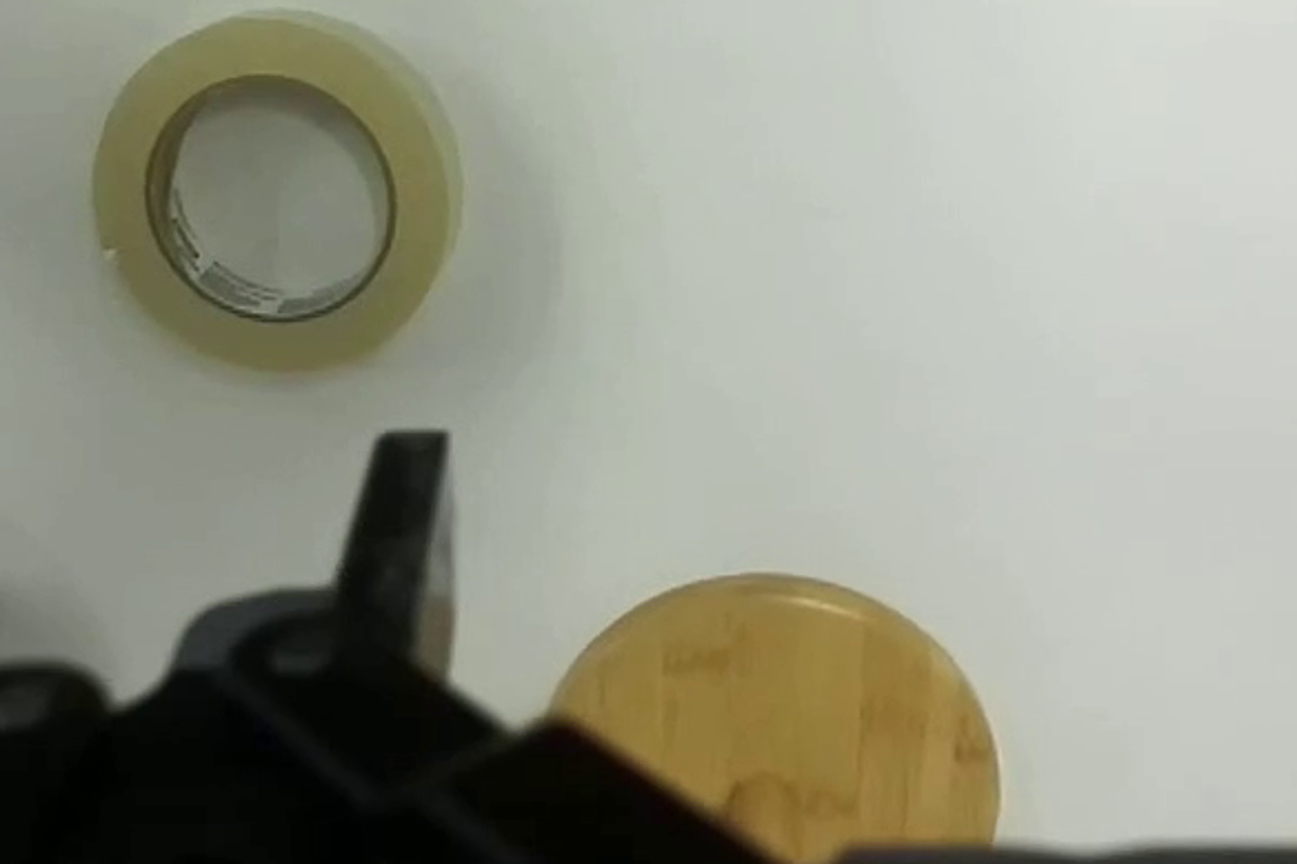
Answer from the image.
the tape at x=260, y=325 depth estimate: 53 centimetres
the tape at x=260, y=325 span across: 12 centimetres
